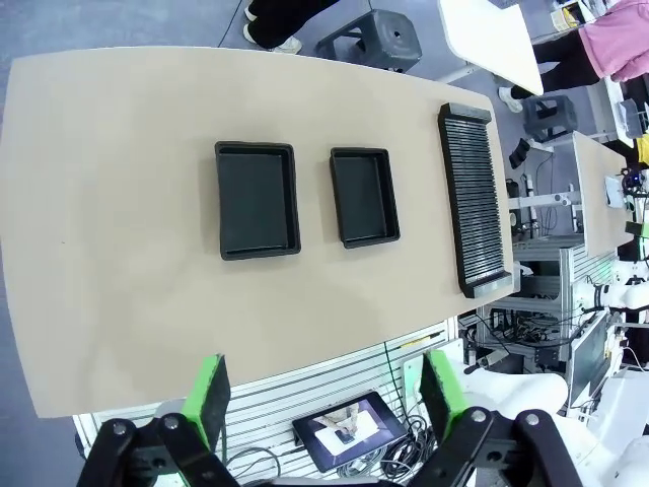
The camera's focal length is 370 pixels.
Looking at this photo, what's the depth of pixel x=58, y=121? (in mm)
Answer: about 441 mm
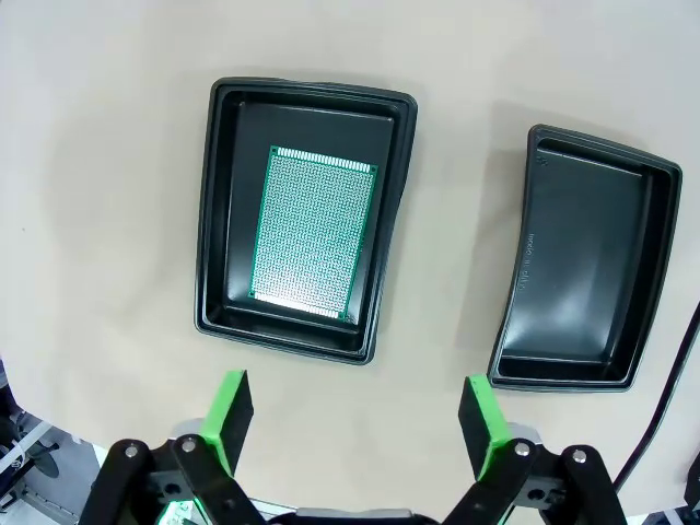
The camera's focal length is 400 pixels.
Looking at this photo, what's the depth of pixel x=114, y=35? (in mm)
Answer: about 260 mm
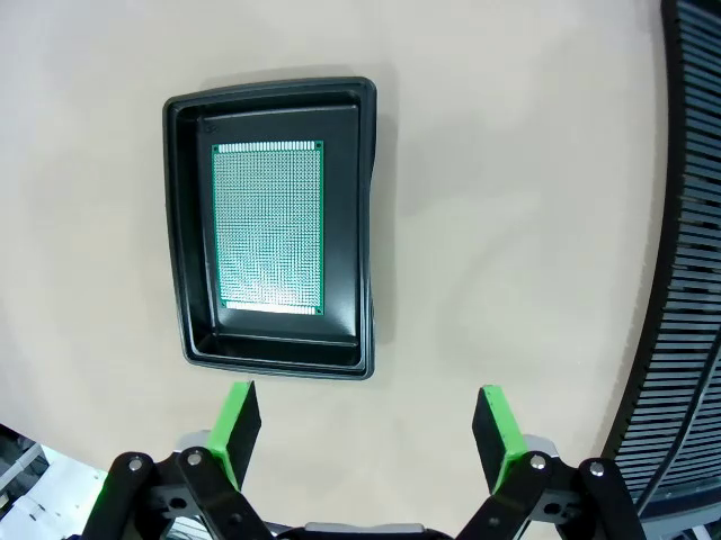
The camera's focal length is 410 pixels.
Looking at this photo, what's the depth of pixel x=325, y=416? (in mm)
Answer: about 310 mm
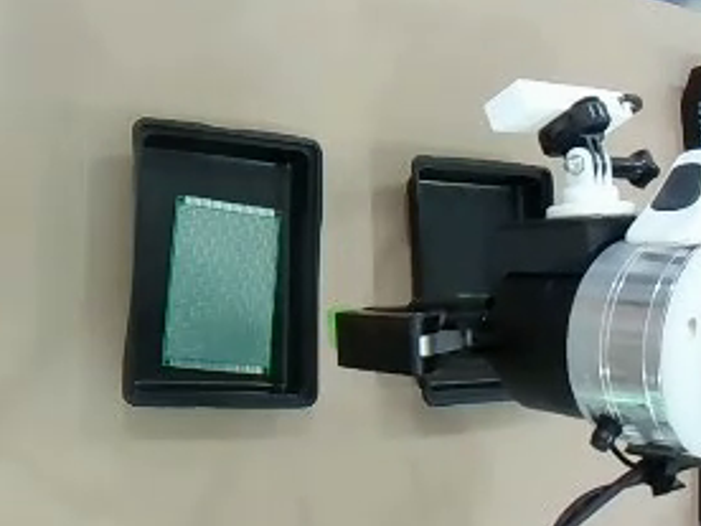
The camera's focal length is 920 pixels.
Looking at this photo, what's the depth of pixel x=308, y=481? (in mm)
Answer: about 654 mm
